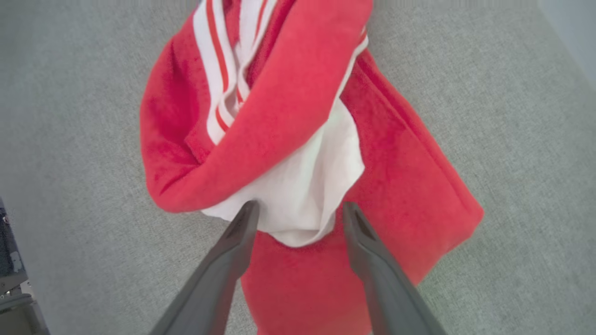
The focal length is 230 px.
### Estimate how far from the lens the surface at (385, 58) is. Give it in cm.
15.6

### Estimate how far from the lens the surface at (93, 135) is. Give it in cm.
16.0

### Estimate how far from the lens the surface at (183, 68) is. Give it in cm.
11.2

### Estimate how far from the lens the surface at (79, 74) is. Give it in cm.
16.5

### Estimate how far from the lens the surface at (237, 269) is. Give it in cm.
8.0

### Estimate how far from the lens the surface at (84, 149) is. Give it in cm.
16.0

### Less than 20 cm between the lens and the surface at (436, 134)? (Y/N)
Y

